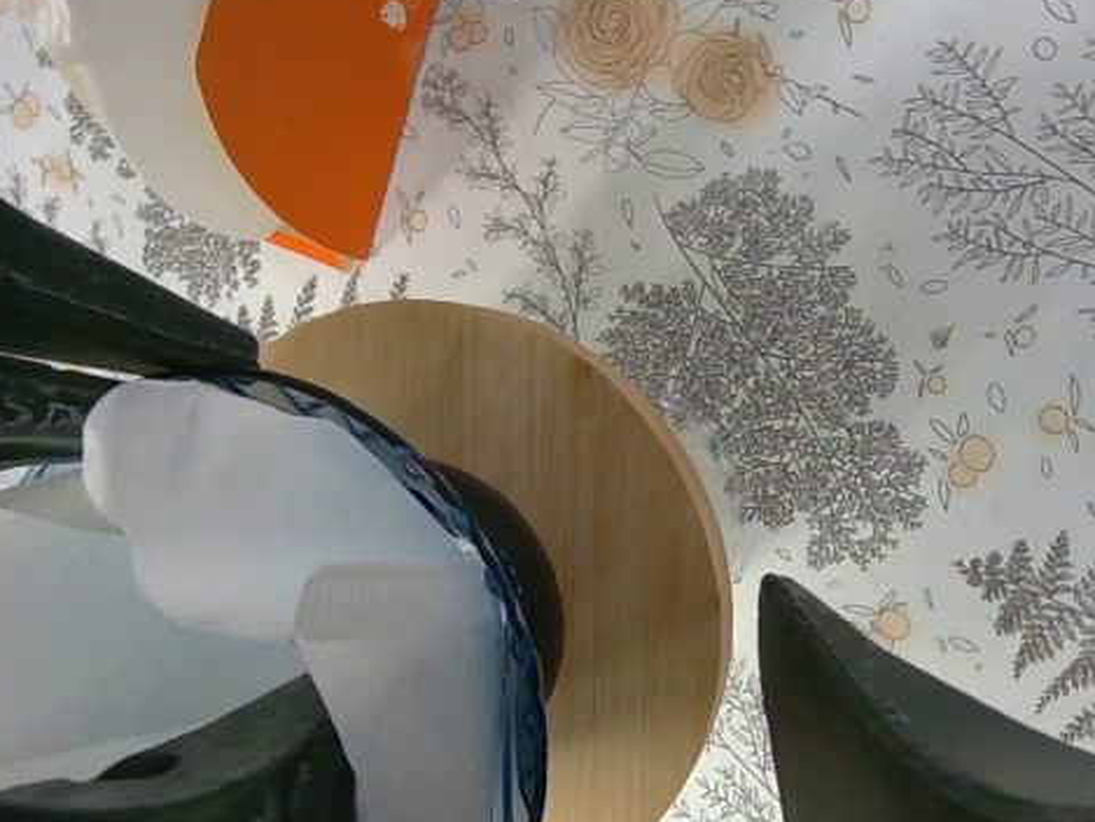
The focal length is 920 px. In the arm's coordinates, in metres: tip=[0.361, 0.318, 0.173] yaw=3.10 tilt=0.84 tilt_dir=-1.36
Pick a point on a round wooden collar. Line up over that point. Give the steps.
Round wooden collar: at (489, 391)
Where the gripper would land: (630, 587)
Gap right in the image ≈ -0.025 m
Gap up in the image ≈ 0.035 m
Image right, in the arm's axes = (cos(yaw), sin(yaw)) = (cos(3.10), sin(3.10)) = (-0.999, 0.042)
Image up, in the arm's axes = (-sin(yaw), cos(yaw)) = (-0.042, -0.999)
Move = gap right · image right + gap up · image up = -0.025 · (-0.999, 0.042) + 0.035 · (-0.042, -0.999) = (0.024, -0.036) m
New position = tip + move = (0.361, 0.318) + (0.024, -0.036) = (0.385, 0.282) m
Length of the move = √(0.024² + (-0.036)²) = 0.043 m
Lined up to begin with (within 0.02 m)? 0.043 ≥ 0.02, so no
